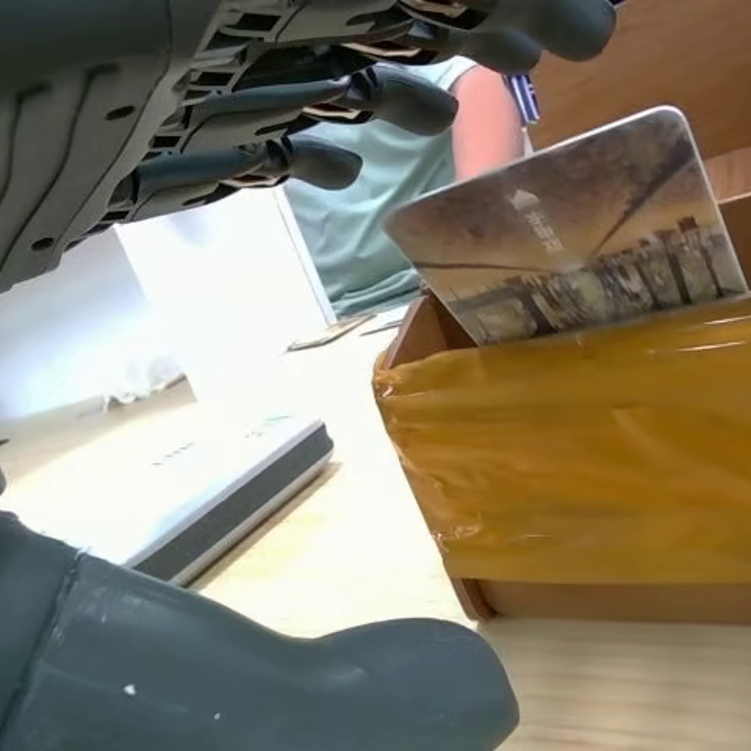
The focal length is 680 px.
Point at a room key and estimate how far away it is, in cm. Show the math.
Location: (567, 224)
Edge pixels: (438, 297), (712, 194)
Size in pixels = √((712 - 438)² + (297 - 194)²) = 293 px
Physical size ≈ 5.2 cm
Distance = focal length · physical size / size in pixels = 680 · 5.2 / 293 = 12.1 cm
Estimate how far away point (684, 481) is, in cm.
12.6
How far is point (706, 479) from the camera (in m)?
0.124
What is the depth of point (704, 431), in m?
0.120
